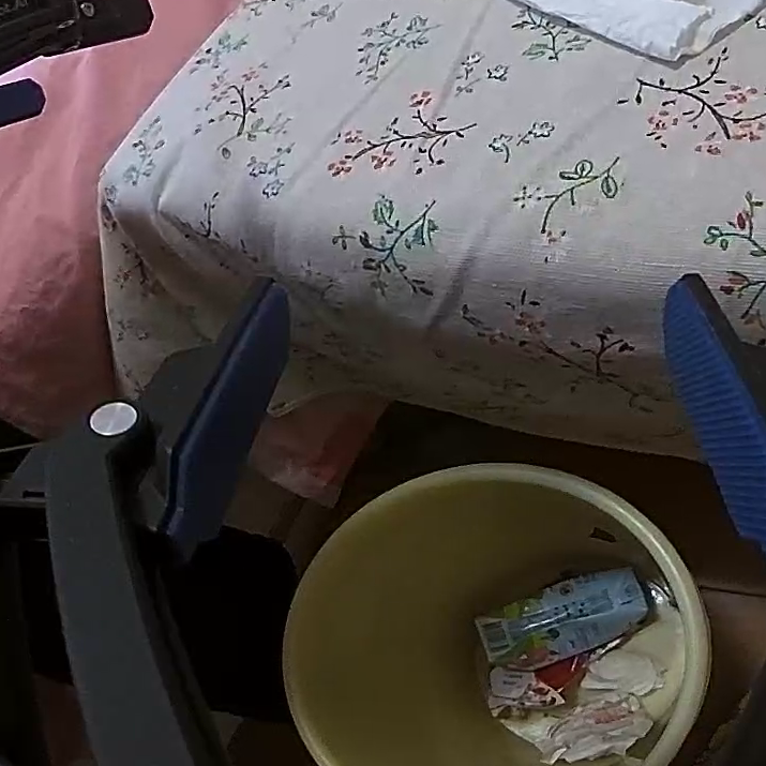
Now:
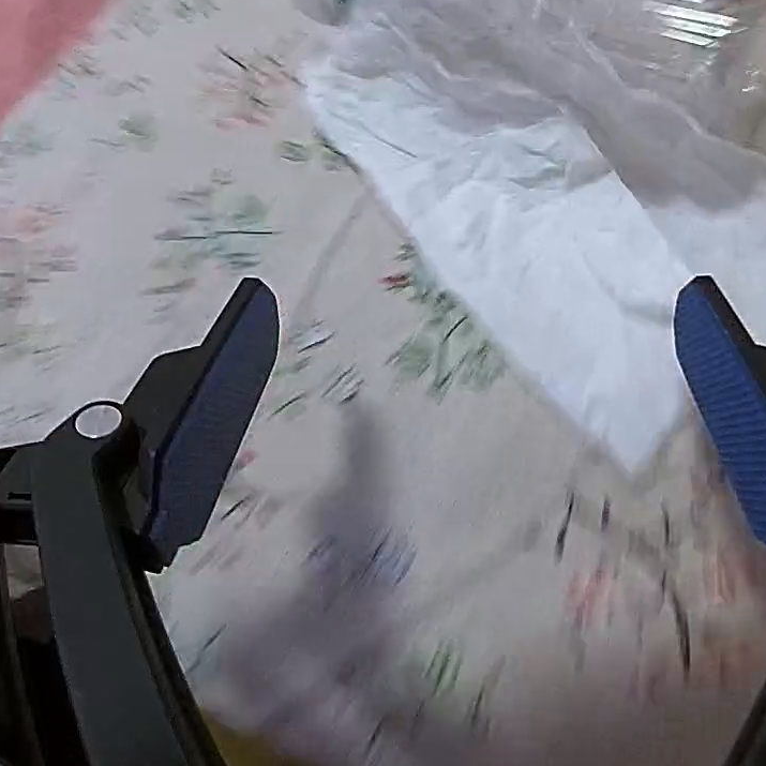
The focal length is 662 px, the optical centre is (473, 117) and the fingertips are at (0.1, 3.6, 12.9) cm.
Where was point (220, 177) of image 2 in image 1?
[391, 15]
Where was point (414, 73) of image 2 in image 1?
out of view
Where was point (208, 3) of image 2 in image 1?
out of view
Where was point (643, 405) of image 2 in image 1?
[671, 24]
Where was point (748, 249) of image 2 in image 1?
out of view
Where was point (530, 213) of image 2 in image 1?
out of view
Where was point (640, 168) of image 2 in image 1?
out of view
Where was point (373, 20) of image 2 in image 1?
out of view
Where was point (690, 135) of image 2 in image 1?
out of view
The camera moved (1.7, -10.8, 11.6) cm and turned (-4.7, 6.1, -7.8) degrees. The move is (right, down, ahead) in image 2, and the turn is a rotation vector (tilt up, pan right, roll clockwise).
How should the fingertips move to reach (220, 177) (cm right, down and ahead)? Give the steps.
Match in image 1: (391, 15)
Lens distortion: small
With the camera's turn undone = (391, 15) rotated by (4.7, -6.1, 7.8) degrees = (335, -59)
Shift in y = -59 - 177 = -236 px
Pixels from centre = -59 - 117 = -176 px
Depth = (focal length * move down - pixels from centre * move ahead) / shift = (662 * (-10.8) - (-176) * 11.6) / (-236) = (-7149.6 - (-2041.6)) / (-236) = -5108 / (-236) = 21.6 cm
Right of the camera: about -8.8 cm
Down from the camera: about 2.1 cm
From the fingertips = (right, down, depth) - fingertips = (-8.8, 2.1, 21.6) - (0.1, 3.6, 12.9) = (-8.9, -1.5, 8.7) cm
Would the fingertips close on that exact spot? no
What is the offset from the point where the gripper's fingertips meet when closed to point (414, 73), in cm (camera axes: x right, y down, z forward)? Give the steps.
Match in image 1: out of view, so can't triangulate
Depth: about 19.1 cm
Right of the camera = (x - centre x) * depth / focal length = (414 - 473) * 19.1 / 662 = -1.7 cm
Down from the camera = (y - centre y) * depth / focal length = (73 - 117) * 19.1 / 662 = -1.3 cm
From the fingertips = (right, down, depth) - fingertips = (-1.7, -1.3, 19.1) - (0.1, 3.6, 12.9) = (-1.8, -4.9, 6.2) cm
Would the fingertips close on that exact spot? no
